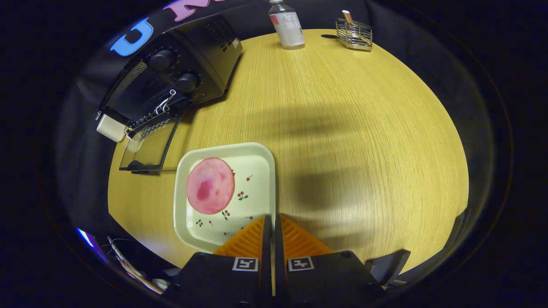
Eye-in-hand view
Operator: How far does the camera sit from the wooden table located at column 364, row 139 in cm?
Robot: 15.4
Operator: How far does the camera sit from the toaster oven located at column 177, row 80 in cm?
Robot: 16.4
Operator: How far does the camera sit from point column 234, row 69 in cm?
Robot: 30.0
Operator: How far does the camera sit from point column 327, row 167 in cm?
Robot: 15.5
Operator: How far does the camera sit from point column 171, row 65 in cm?
Robot: 13.7
Operator: How far does the camera sit from point column 221, row 144 in cm?
Robot: 21.2
Operator: The wooden table located at column 364, row 139 from the toaster oven located at column 177, row 80, distance in cm?
Robot: 27.3
